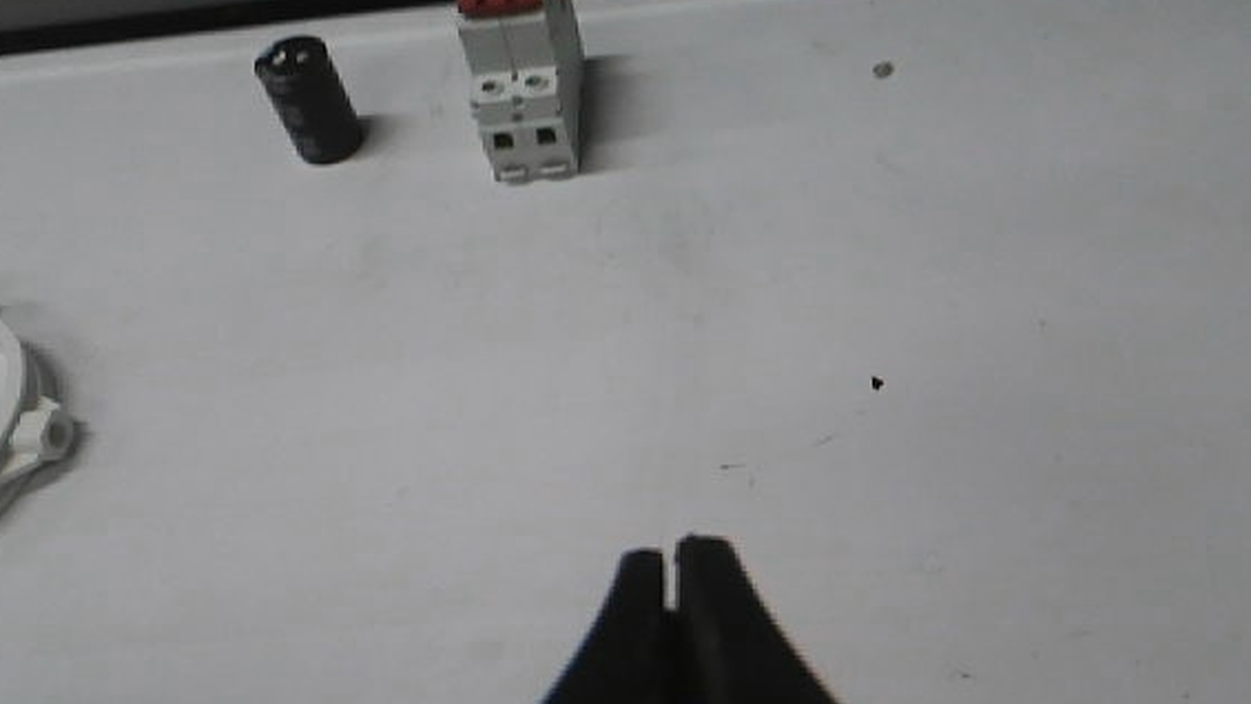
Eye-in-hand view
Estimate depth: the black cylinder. 43.9 centimetres
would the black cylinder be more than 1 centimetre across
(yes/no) yes
